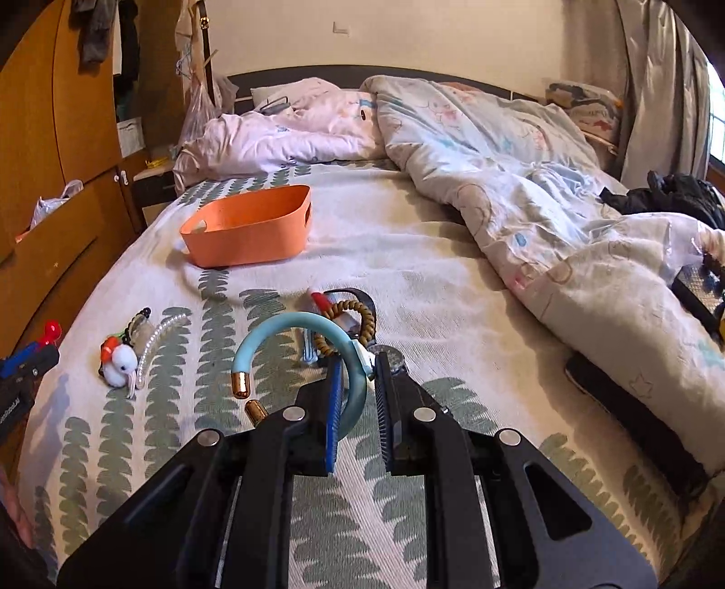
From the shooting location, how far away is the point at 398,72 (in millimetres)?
1231

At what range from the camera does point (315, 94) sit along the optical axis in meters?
0.99

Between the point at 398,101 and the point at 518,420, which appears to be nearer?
the point at 518,420

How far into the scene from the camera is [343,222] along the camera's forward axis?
1.577ft

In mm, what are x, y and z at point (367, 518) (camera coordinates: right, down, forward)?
(6, 143, 134)

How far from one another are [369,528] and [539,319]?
0.893 feet

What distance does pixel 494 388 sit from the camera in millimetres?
217

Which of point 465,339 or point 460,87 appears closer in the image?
point 465,339

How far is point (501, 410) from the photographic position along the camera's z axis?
0.20 m

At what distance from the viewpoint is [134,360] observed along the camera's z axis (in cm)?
21.2

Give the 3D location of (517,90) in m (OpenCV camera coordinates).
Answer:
(1.066, -1.341, 1.295)

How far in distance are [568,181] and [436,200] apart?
54.1 cm

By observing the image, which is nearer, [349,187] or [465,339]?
[465,339]

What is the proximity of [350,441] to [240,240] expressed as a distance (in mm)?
284

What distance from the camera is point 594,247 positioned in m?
0.24

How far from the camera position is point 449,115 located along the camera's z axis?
86.3 cm

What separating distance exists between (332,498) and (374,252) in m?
0.32
